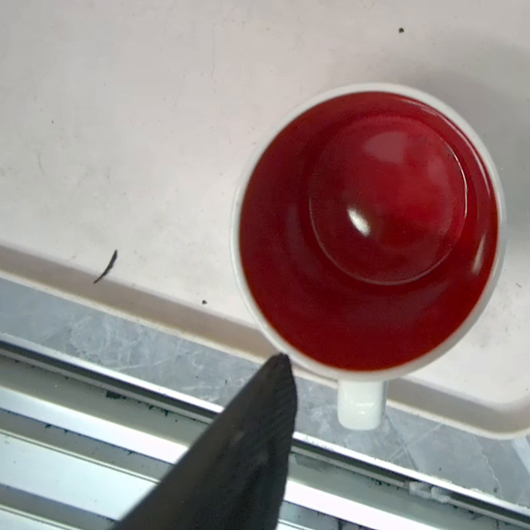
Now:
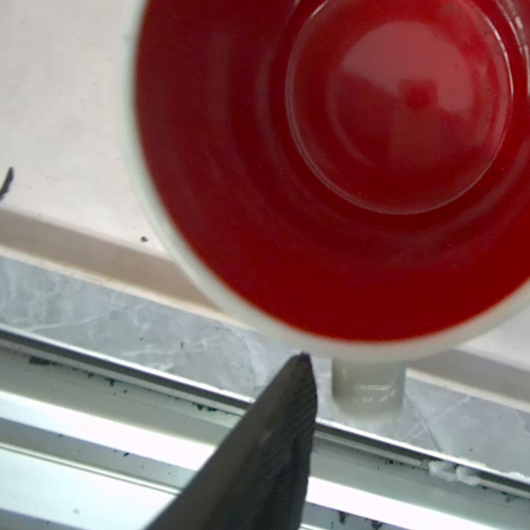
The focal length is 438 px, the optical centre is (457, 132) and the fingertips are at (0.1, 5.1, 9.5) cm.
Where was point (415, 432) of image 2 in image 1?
[397, 454]
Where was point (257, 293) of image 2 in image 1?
[292, 337]
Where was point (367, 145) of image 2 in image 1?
[363, 235]
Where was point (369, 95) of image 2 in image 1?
[366, 200]
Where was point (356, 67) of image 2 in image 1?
[358, 180]
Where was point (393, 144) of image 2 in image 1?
[381, 235]
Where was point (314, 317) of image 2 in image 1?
[326, 353]
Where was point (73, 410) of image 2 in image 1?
[141, 432]
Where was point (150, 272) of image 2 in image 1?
[209, 326]
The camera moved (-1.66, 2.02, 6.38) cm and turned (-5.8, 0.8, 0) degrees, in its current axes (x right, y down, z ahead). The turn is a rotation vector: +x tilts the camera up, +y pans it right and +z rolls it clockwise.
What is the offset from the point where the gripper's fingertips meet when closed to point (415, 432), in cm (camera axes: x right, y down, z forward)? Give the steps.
Same point in image 1: (397, 454)
Lens distortion: small, but non-square pixels can throw off triangulation
Depth by eye ≈ 16.5 cm
Right of the camera ≈ -1.6 cm
Down from the camera ≈ 10.6 cm
Offset = (right, down, depth) − fingertips = (-1.6, 10.6, 16.5) − (0.1, 5.1, 9.5) = (-1.7, 5.5, 7.0) cm
Between the fingers? no
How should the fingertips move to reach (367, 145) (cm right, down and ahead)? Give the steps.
Same point in image 1: (363, 235)
Lens distortion: small, but non-square pixels can throw off triangulation
Depth by eye ≈ 14.5 cm
Right of the camera = (x − centre x) × depth / focal length = (367 − 457) × 14.5 / 438 = -3.0 cm
Down from the camera = (y − centre y) × depth / focal length = (145 − 132) × 14.5 / 438 = 0.4 cm
Offset = (right, down, depth) − fingertips = (-3.0, 0.4, 14.5) − (0.1, 5.1, 9.5) = (-3.1, -4.7, 5.0) cm
Between the fingers? no
